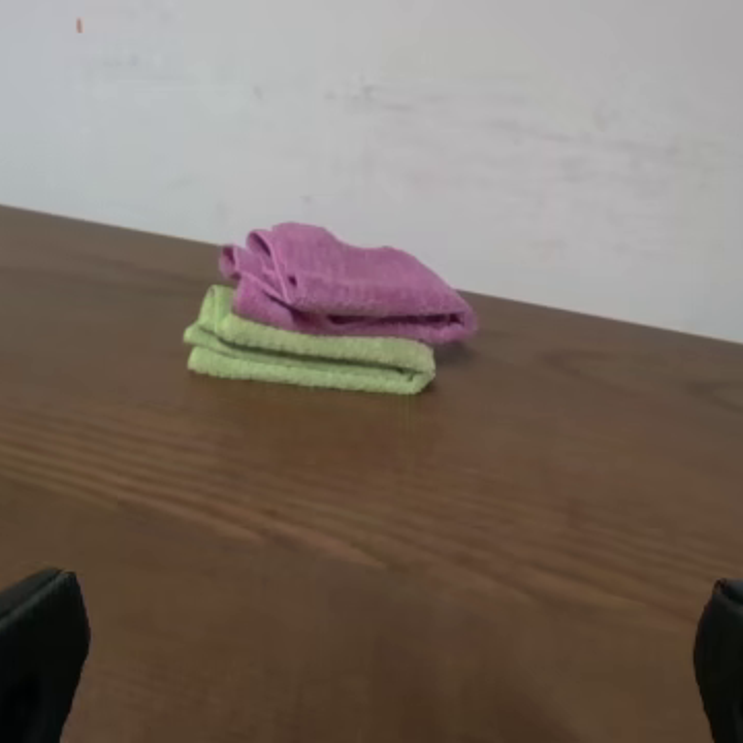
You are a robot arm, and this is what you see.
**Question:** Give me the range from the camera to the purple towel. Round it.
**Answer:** around 42 cm

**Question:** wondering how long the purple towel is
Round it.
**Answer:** around 17 cm

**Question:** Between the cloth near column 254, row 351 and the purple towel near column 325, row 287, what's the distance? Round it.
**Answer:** around 6 cm

